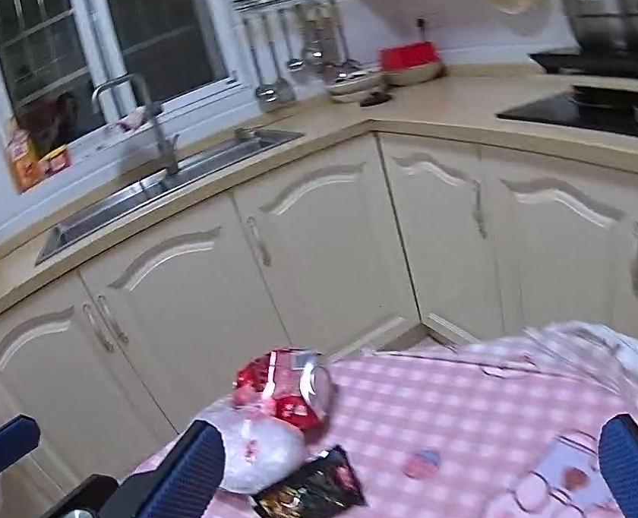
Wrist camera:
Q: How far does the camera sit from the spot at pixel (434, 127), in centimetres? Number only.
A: 102.1
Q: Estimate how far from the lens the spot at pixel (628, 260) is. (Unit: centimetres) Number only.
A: 67.8
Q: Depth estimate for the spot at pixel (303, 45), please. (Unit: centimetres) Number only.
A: 168.1
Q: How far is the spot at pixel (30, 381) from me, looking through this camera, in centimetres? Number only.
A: 102.8
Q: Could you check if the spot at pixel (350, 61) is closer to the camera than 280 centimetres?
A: yes
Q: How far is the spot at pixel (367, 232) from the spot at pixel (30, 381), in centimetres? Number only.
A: 103.7
